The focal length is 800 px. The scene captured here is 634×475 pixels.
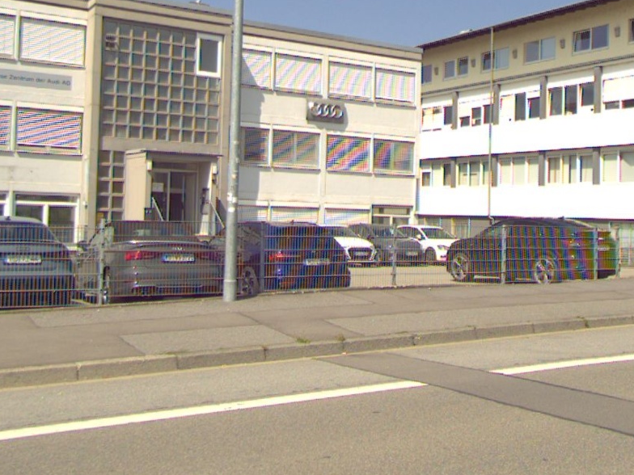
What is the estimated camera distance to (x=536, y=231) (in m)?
15.2

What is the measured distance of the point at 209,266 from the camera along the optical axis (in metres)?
12.2

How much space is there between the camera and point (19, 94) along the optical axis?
2713 cm

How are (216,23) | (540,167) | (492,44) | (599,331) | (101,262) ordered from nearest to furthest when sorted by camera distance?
(599,331), (101,262), (216,23), (540,167), (492,44)

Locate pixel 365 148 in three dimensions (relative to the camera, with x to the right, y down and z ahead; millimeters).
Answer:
(2149, -3780, 34899)

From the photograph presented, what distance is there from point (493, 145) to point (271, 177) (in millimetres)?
16469

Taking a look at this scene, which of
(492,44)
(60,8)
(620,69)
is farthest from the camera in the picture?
(492,44)

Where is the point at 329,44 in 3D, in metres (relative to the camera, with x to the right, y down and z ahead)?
(0.53, -7.93, 33.61)

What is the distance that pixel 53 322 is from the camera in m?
9.34

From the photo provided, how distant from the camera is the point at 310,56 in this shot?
33.3 m

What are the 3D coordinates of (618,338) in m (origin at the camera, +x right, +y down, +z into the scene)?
(3.62, 1.16, 9.76)

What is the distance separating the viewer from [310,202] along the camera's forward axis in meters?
33.5

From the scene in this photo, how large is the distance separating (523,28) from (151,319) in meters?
39.1

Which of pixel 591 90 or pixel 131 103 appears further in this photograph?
pixel 591 90

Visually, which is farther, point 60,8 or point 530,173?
point 530,173

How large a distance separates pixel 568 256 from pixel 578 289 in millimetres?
4277

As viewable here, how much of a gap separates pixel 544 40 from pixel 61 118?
27191mm

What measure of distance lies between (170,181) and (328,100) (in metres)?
7.57

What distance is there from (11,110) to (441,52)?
3051 cm

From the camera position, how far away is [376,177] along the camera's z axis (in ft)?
115

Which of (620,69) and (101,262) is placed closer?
(101,262)

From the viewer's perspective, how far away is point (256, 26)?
1250 inches

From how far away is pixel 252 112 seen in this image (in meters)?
31.9
